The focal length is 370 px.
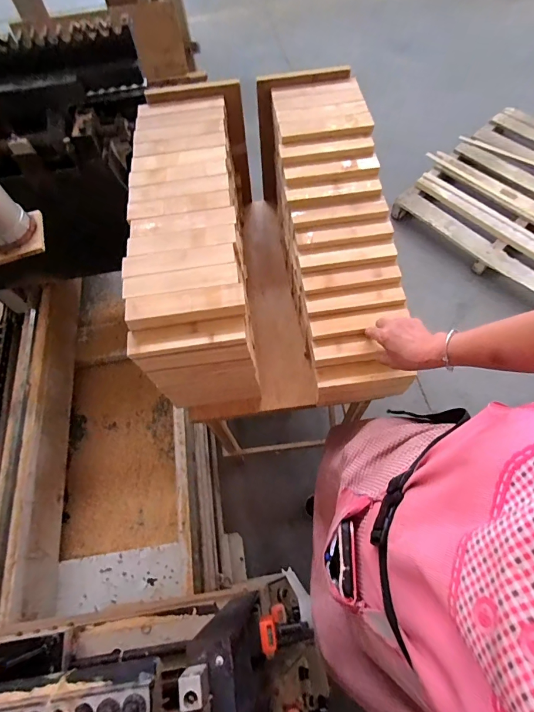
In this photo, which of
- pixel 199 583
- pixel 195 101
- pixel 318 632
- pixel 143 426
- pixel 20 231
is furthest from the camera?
pixel 143 426

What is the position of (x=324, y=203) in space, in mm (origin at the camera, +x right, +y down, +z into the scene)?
(107, -286, 696)

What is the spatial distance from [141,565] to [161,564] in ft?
0.233

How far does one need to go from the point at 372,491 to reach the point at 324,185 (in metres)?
0.547

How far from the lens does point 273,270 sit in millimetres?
916

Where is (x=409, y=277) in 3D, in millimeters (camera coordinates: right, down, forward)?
(610, -336, 1591)

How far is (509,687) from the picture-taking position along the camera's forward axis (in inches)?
6.76

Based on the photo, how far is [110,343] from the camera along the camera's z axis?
1.462 m

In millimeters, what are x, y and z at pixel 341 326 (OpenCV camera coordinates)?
(135, -53, 676)

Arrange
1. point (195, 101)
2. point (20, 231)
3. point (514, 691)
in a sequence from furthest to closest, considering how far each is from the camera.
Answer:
1. point (195, 101)
2. point (20, 231)
3. point (514, 691)

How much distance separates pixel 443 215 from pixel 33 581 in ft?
6.720

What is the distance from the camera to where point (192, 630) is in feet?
2.501

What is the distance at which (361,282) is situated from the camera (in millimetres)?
681

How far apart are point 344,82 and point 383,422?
0.680 m

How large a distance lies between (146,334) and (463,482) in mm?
465

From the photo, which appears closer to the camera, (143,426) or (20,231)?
(20,231)

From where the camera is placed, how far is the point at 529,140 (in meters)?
1.829

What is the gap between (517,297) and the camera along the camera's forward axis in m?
1.514

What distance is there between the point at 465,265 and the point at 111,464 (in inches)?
66.28

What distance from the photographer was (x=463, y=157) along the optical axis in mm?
1765

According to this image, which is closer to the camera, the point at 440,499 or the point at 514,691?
the point at 514,691

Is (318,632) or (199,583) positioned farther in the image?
(199,583)

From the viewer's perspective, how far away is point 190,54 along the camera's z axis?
1875 mm
